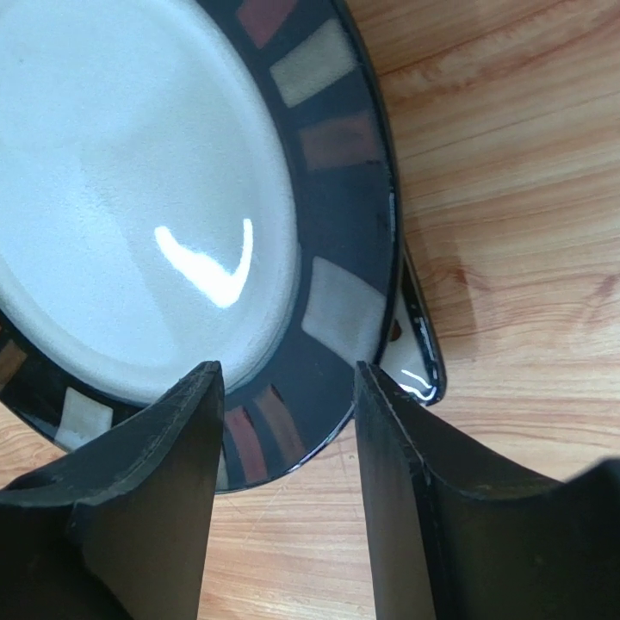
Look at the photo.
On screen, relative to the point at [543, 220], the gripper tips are lower.
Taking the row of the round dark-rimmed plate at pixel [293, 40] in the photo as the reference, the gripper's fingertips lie below it.
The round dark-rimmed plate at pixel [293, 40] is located 82 mm from the end effector's fingertips.
